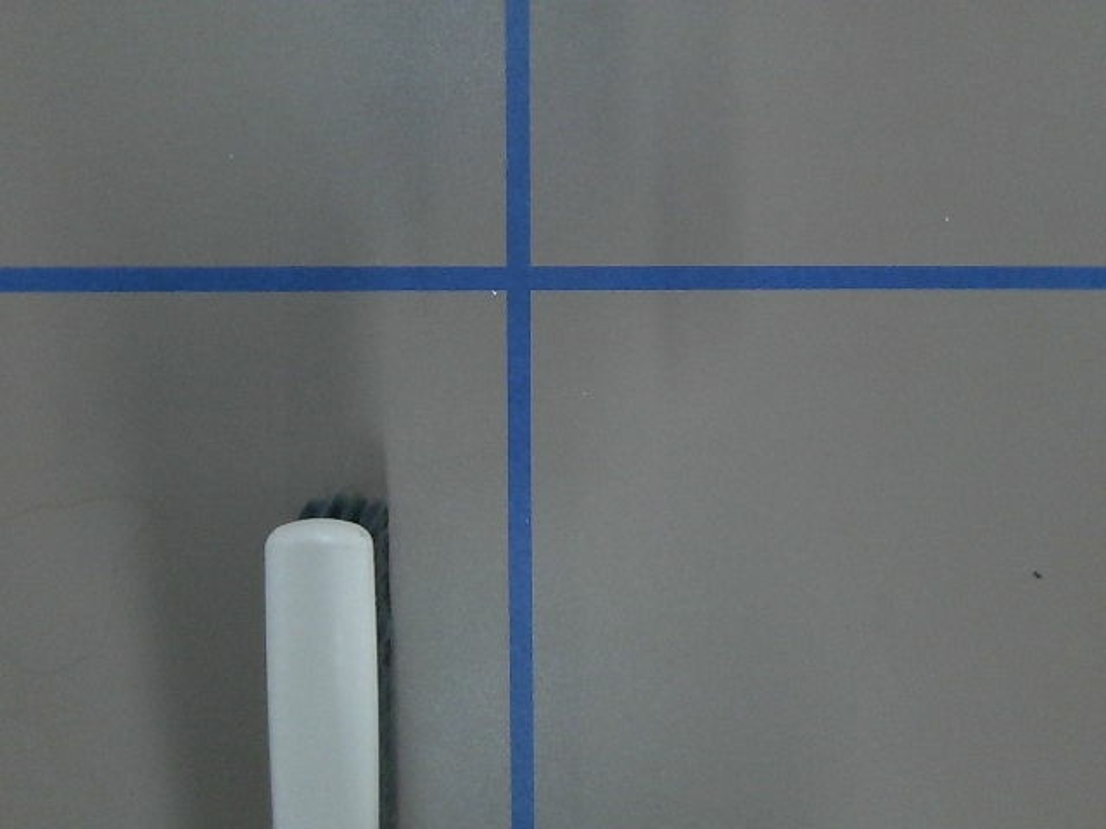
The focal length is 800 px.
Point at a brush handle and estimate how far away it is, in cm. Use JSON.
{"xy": [320, 605], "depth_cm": 28.0}
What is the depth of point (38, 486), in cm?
32.5
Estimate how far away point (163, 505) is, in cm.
32.9
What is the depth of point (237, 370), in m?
0.328
